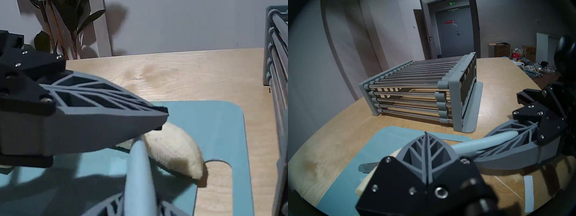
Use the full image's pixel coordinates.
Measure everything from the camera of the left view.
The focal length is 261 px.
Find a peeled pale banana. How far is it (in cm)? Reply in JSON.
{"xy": [174, 152], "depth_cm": 16.5}
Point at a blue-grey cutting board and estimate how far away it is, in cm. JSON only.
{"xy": [219, 125], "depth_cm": 22.6}
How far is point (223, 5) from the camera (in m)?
1.400
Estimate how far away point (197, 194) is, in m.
0.157
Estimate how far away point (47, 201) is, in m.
0.168
